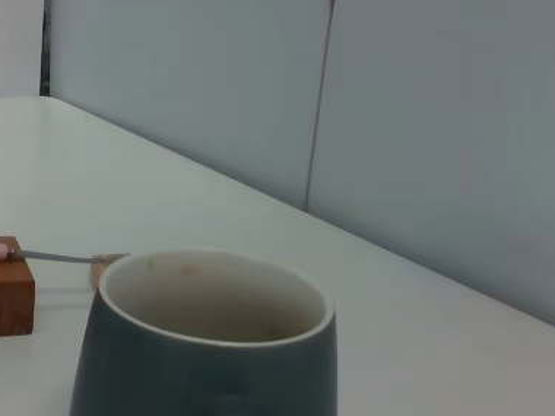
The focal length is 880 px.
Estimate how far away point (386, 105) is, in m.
0.60
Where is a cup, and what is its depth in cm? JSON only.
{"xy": [203, 409], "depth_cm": 25.4}
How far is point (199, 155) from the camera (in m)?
0.77
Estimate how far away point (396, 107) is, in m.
0.59
